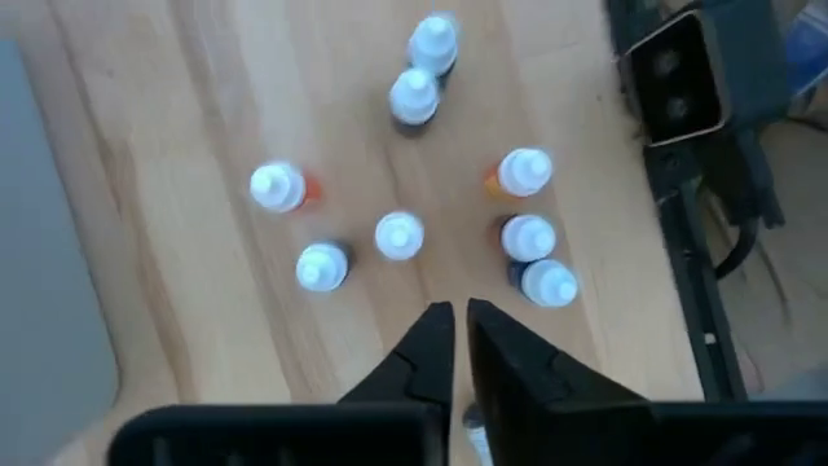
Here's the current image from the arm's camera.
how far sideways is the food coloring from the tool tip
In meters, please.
left: 0.017 m

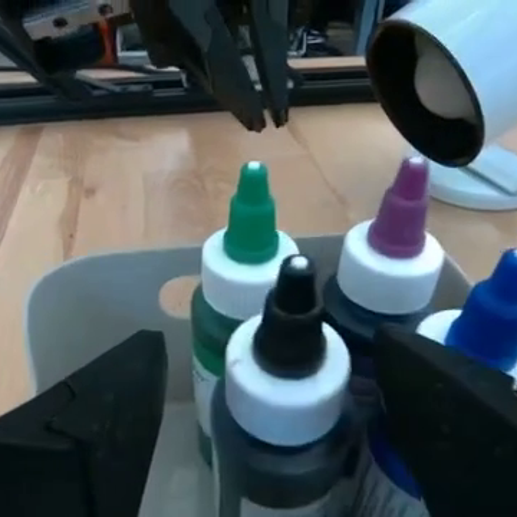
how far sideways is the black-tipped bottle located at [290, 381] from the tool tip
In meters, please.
right: 0.002 m

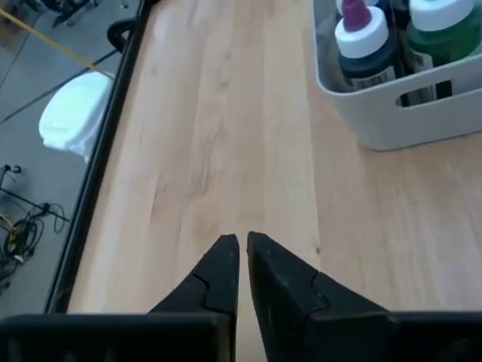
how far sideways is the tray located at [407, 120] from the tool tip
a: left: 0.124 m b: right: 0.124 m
b

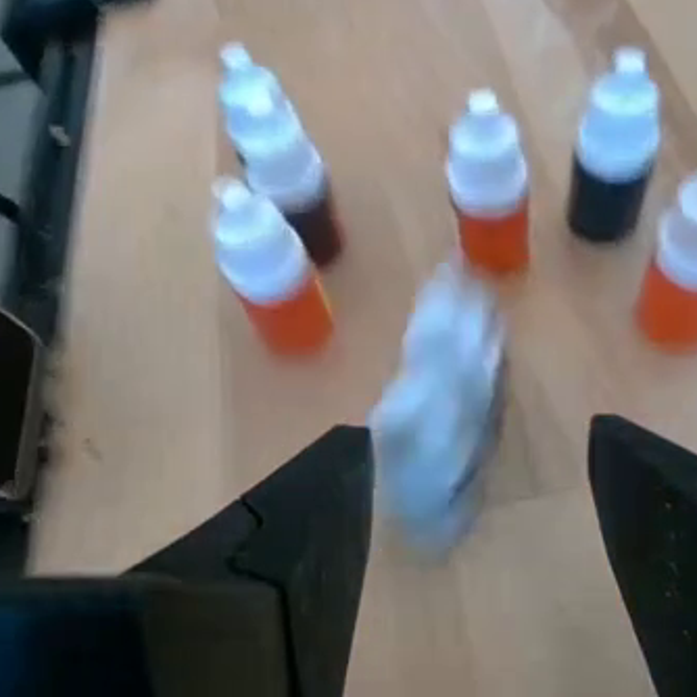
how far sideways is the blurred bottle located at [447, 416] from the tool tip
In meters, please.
left: 0.005 m

